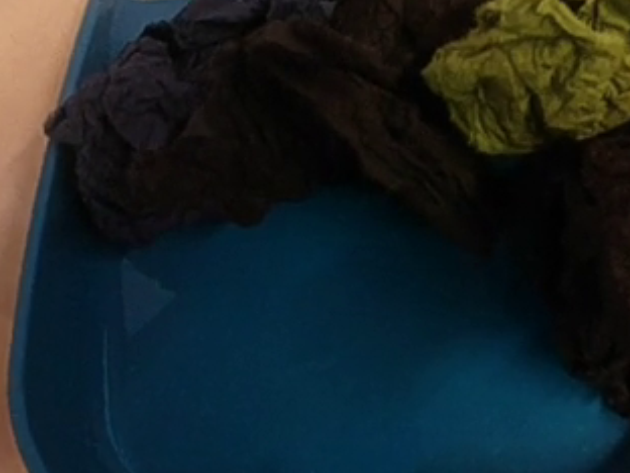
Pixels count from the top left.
From where the picture was taken, the surface at x=544, y=65 is about 3.3 inches away.
The distance from the camera to the surface at x=172, y=193 comes out to 4.3 inches.
The surface at x=303, y=465 is at a depth of 4.4 inches.
The distance between the lens and the surface at x=204, y=461 is 4.4 inches.
Relative to the camera, the surface at x=188, y=239 sits at a depth of 4.9 inches.
The surface at x=546, y=205 and the surface at x=172, y=193 are 2.2 inches apart.
The range from the camera to the surface at x=546, y=205 is 4.0 inches.
From the viewpoint of this photo, the surface at x=598, y=81 is 3.3 inches away.
